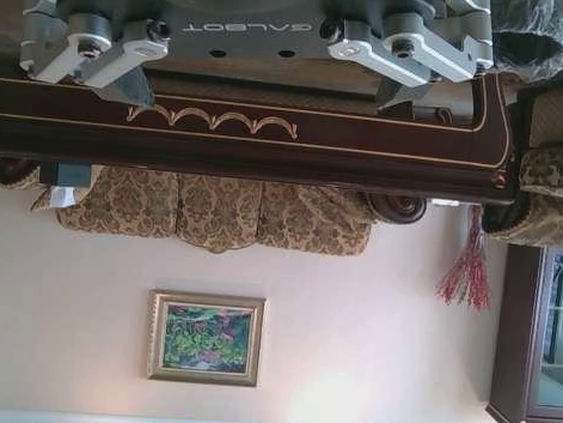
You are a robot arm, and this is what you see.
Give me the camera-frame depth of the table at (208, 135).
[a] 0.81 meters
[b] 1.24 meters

[b] 1.24 meters

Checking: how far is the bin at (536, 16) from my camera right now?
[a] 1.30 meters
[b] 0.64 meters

[b] 0.64 meters

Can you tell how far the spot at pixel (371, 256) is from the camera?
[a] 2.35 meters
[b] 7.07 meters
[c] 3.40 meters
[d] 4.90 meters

[c] 3.40 meters

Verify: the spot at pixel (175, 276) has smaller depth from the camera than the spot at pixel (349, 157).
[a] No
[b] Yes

[a] No

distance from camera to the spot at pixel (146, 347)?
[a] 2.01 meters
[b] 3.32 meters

[b] 3.32 meters

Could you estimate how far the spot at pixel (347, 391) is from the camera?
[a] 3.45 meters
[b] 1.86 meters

[a] 3.45 meters

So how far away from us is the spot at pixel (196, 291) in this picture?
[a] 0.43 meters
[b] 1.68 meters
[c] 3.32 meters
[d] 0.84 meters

[c] 3.32 meters

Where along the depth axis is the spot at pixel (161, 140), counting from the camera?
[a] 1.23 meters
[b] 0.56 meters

[a] 1.23 meters

